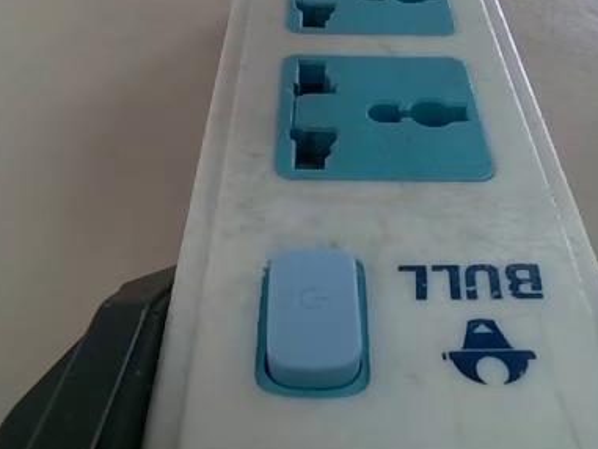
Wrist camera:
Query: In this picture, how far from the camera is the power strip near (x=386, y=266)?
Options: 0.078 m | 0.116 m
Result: 0.078 m
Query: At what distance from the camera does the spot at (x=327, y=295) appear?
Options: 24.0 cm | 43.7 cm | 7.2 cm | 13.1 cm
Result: 7.2 cm
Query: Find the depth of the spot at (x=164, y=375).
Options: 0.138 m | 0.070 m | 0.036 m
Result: 0.070 m
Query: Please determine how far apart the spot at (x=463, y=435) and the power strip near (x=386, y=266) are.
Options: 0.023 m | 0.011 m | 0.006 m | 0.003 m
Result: 0.023 m
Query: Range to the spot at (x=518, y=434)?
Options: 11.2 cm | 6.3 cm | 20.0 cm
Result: 6.3 cm
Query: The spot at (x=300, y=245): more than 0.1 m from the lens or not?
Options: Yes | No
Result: No
